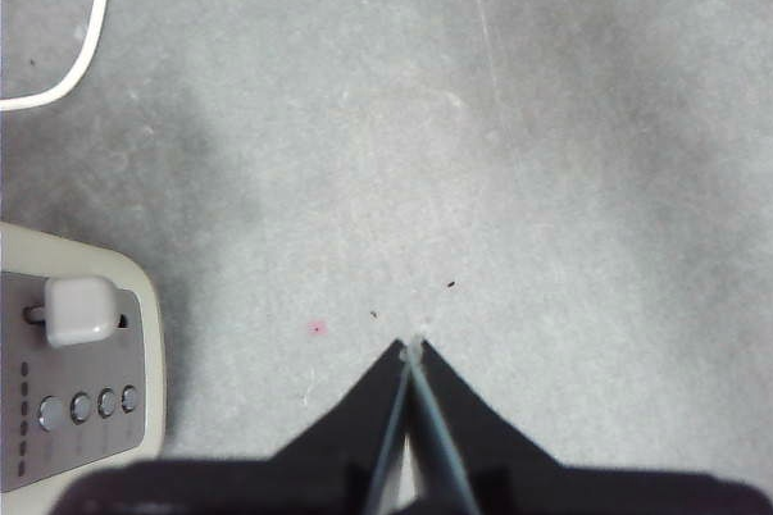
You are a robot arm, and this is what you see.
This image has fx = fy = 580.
In this wrist-cam shot, is the button at (81, 308) on the left or the right side of the fingers?
Left
Along the approach axis only, how far from the fingertips to the button at (81, 308)?
0.096 meters
